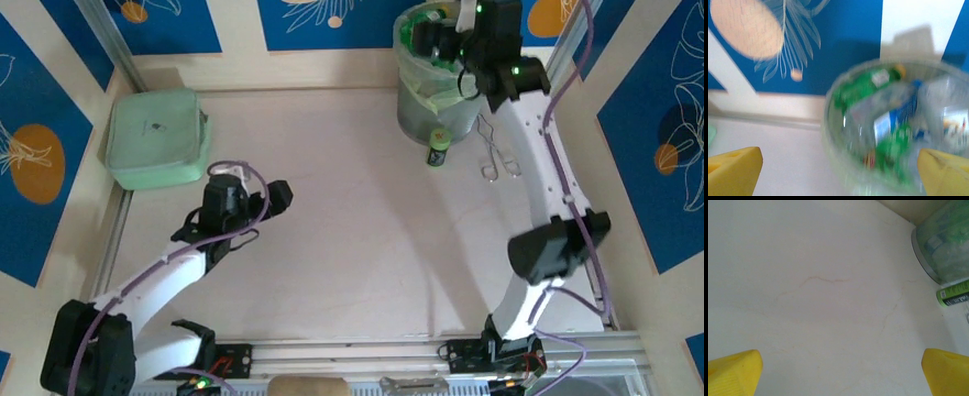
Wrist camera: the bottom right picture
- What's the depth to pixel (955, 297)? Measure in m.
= 0.395
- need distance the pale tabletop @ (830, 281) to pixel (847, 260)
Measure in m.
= 0.065
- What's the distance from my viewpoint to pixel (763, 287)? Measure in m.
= 0.206
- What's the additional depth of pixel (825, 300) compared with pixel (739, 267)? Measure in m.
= 0.049
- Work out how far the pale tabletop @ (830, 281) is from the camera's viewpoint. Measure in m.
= 0.265
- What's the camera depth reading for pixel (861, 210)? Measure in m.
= 0.386
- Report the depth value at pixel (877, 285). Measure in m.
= 0.322
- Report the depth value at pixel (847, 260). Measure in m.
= 0.302
